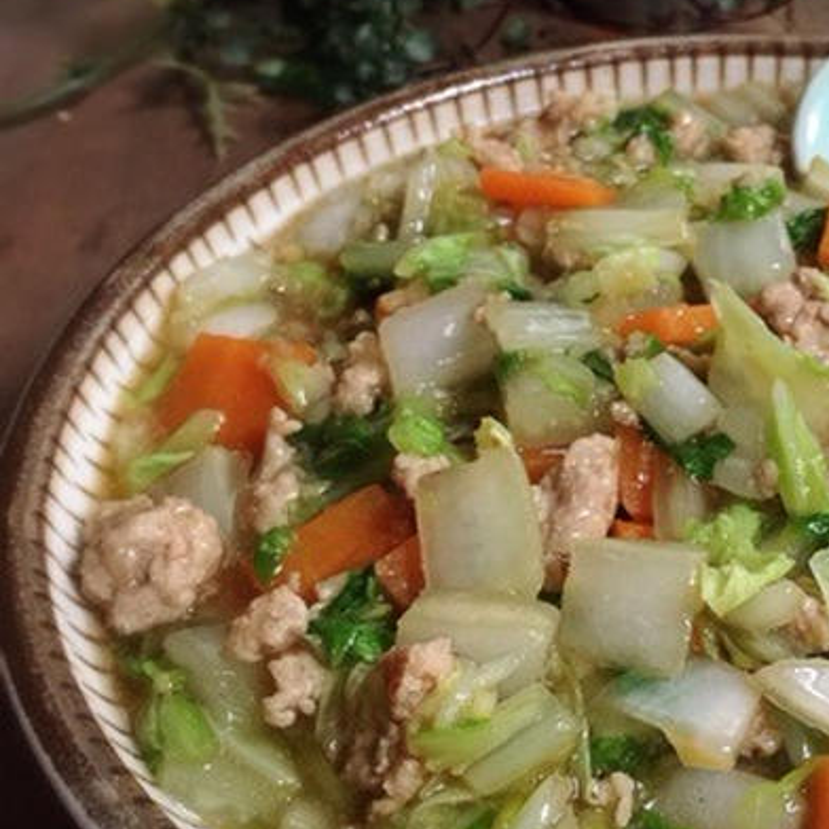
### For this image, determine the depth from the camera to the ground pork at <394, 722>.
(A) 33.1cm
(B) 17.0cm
A

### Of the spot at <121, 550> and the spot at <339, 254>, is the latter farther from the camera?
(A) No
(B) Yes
B

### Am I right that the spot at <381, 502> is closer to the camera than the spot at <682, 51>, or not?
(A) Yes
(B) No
A

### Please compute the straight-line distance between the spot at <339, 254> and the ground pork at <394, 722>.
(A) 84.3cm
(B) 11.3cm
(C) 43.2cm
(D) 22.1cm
B

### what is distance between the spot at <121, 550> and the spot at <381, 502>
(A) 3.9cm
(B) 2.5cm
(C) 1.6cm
A

